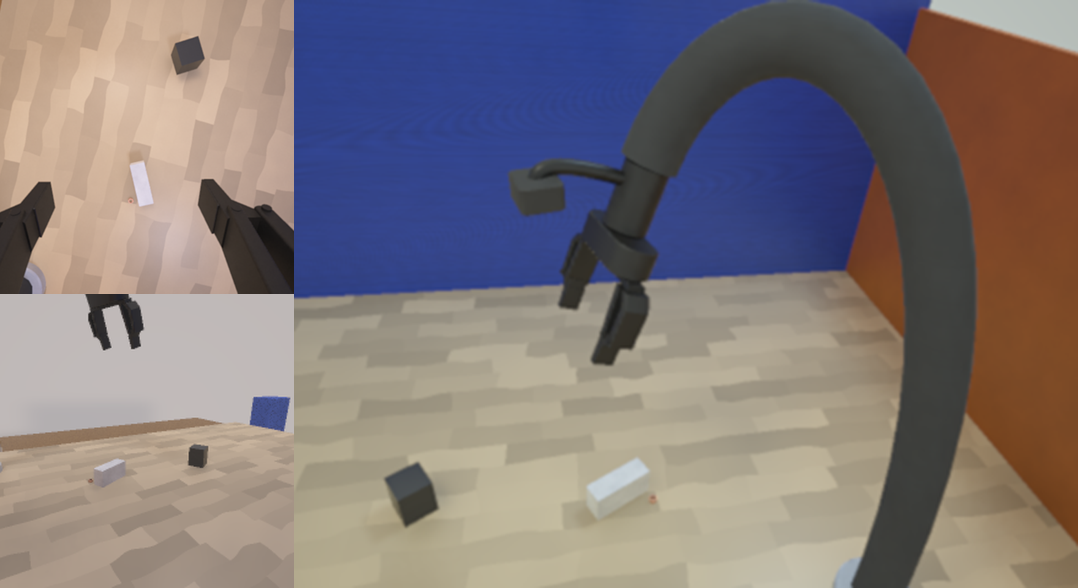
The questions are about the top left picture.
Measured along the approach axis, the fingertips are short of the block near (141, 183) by 21.8 cm.
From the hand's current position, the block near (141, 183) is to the right.
